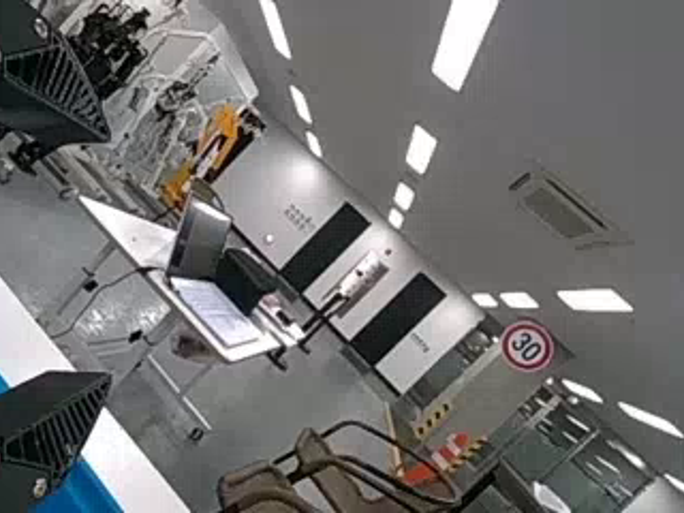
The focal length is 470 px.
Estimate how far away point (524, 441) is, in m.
8.975
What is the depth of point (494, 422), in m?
7.108
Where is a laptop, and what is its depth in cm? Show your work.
Position in the image: (206, 225)
Endpoints: (186, 202), (224, 345)
Apparent size = √((224 − 186)² + (345 − 202)²) = 148 px
Real size ≈ 38.4 cm
Depth = focal length × real size / apparent size = 470 × 38.4 / 148 = 121.9 cm
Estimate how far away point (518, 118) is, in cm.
333.8
